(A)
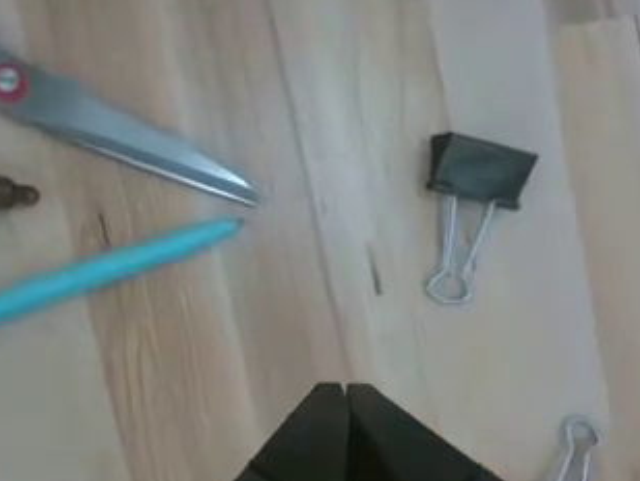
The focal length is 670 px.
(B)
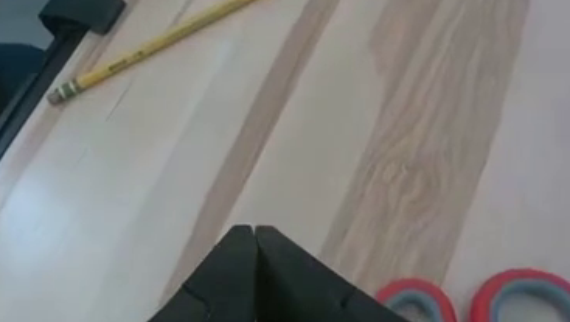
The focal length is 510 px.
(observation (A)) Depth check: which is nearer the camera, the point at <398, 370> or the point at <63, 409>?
The point at <63, 409>, by the look of it.
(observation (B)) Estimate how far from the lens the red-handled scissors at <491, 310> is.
It's 186 millimeters away.
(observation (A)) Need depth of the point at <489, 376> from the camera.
I'd say 243 millimeters.
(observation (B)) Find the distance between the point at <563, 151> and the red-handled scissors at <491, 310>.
Around 73 millimeters.
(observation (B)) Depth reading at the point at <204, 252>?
Approximately 222 millimeters.
